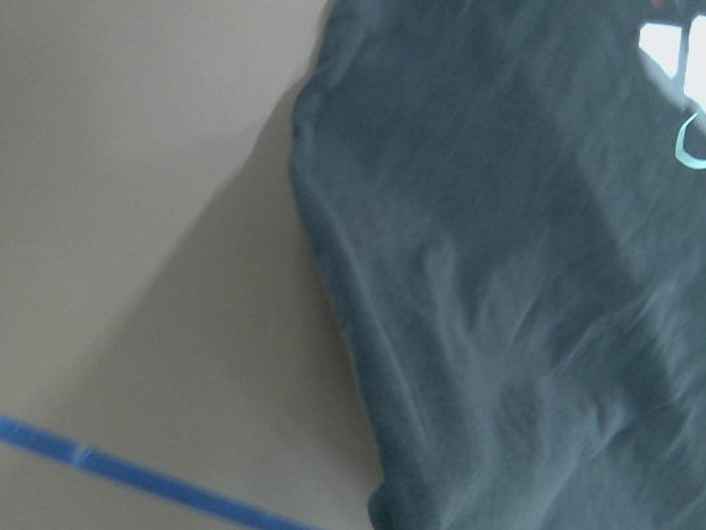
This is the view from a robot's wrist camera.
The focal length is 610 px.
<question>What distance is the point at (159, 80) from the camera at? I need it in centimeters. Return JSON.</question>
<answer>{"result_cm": 28.8}</answer>
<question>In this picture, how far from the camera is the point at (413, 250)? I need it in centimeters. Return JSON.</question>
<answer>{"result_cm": 32.8}</answer>
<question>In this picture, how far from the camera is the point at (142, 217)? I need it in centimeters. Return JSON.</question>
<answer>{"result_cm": 28.7}</answer>
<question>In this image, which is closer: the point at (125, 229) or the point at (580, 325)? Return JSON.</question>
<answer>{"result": "point at (125, 229)"}</answer>
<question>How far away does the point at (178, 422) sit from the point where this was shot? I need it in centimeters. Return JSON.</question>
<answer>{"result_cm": 29.5}</answer>
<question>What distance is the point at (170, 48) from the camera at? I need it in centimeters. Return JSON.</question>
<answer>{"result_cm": 28.9}</answer>
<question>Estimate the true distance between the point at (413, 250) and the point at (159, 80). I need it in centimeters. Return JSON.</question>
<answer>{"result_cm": 15.1}</answer>
